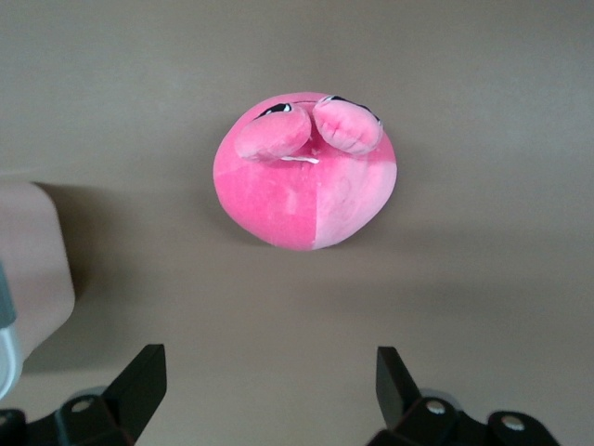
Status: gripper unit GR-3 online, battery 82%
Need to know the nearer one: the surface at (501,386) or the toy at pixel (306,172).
The toy at pixel (306,172), I think.
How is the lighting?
dim, with soft shadows
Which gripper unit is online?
GR-3
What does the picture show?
A round pink plush toy lies on a plain greyish surface, with black gripper fingers at the bottom and part of a pale pink object at the left.
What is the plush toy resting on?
a plain greyish surface
